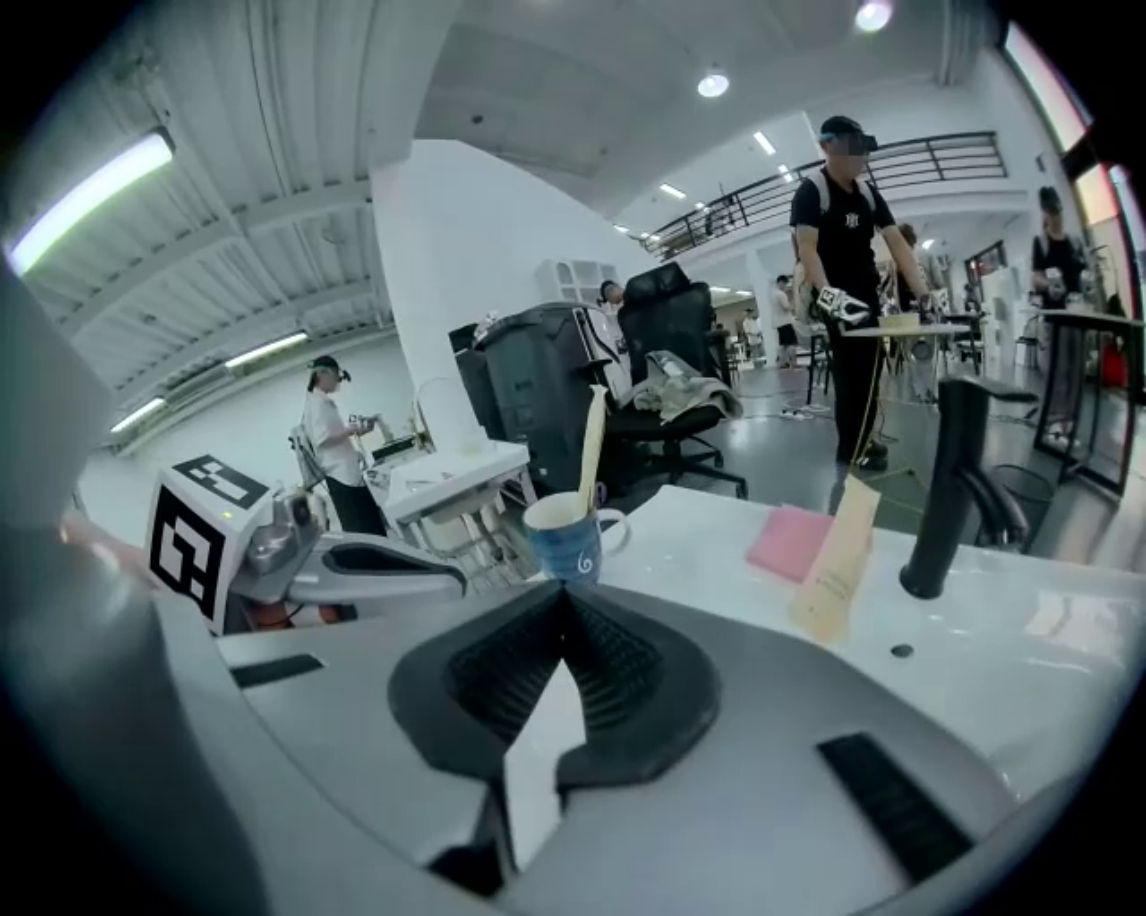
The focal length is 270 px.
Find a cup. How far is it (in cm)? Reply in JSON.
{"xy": [563, 535], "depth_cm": 24.5}
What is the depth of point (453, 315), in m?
2.044
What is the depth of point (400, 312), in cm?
128.0
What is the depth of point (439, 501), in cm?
76.4
